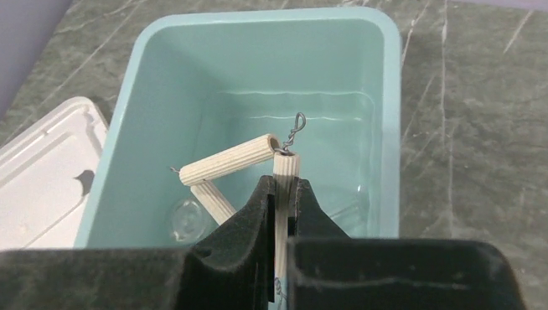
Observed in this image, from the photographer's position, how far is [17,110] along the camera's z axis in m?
0.52

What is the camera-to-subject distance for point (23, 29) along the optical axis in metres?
0.55

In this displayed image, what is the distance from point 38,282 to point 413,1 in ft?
1.55

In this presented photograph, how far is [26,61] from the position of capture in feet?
1.81

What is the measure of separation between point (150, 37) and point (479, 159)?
1.062 ft

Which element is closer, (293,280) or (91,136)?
(293,280)

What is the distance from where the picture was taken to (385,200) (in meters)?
0.21

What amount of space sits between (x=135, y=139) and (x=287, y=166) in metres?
0.19

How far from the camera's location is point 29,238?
0.44 m

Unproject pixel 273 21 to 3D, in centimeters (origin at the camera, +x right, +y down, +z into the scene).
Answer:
(0.0, -10.4, 28.0)

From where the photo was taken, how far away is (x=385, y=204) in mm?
214

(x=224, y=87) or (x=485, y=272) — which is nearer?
(x=485, y=272)

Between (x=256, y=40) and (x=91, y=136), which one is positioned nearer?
(x=256, y=40)

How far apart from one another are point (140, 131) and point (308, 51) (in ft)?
0.50

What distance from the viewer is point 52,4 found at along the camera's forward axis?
0.57m

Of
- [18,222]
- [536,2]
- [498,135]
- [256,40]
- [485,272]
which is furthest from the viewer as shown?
[18,222]

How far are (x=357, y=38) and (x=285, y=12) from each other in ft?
0.20

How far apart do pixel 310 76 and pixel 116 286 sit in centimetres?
32.2

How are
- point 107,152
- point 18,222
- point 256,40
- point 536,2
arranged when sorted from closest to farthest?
point 107,152 → point 256,40 → point 536,2 → point 18,222

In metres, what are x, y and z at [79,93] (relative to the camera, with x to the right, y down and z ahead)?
(-0.260, -0.083, 0.505)

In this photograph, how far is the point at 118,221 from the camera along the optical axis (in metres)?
0.28

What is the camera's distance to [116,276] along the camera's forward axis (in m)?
0.03

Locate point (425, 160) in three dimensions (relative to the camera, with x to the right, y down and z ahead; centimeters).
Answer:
(15.3, 0.6, 35.7)
